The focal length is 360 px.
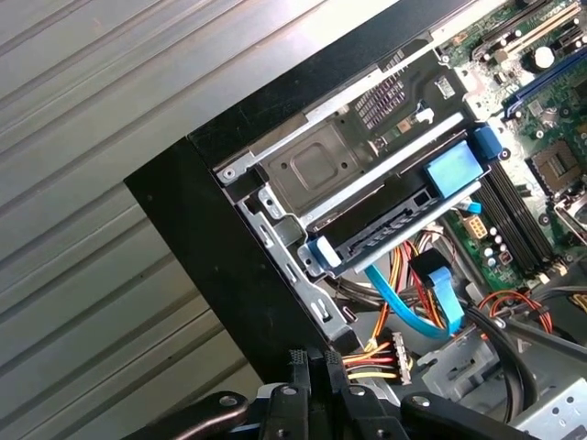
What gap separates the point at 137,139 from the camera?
33.3cm

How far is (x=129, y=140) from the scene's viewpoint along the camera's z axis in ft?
1.09

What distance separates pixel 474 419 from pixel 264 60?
1.087 feet

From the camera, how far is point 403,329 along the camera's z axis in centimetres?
34.5

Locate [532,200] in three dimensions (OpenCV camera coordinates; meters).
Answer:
(0.229, -0.024, 0.344)

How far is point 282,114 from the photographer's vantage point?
0.548 ft

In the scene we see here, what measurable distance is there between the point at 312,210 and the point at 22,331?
308mm

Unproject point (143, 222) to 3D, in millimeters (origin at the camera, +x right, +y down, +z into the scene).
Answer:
(-139, -2, 334)

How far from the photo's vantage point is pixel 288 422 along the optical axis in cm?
9.1

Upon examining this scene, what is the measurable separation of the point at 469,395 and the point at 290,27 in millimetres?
389

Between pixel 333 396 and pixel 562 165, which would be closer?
pixel 333 396

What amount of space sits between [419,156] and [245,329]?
0.13 m

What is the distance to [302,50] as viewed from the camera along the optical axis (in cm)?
34.5

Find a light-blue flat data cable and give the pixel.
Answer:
(408, 316)

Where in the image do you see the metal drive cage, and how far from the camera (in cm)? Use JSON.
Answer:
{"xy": [316, 169], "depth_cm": 34.1}

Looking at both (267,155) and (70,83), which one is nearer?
(267,155)

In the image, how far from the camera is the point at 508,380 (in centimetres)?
24.4

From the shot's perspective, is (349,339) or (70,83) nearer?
(349,339)

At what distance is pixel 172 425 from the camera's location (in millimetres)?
90
